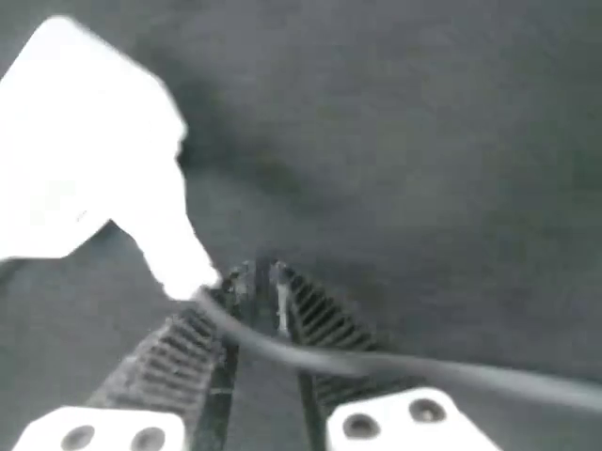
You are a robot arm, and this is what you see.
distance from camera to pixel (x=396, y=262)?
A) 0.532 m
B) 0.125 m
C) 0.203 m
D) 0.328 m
B
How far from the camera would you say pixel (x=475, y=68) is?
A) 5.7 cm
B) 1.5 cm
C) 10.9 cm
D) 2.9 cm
C
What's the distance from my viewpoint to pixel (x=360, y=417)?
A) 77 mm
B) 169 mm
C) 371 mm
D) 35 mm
A
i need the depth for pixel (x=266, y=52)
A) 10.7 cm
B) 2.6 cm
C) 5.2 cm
A
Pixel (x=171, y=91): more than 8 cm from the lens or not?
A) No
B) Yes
B
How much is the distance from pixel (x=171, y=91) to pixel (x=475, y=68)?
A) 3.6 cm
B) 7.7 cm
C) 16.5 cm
B
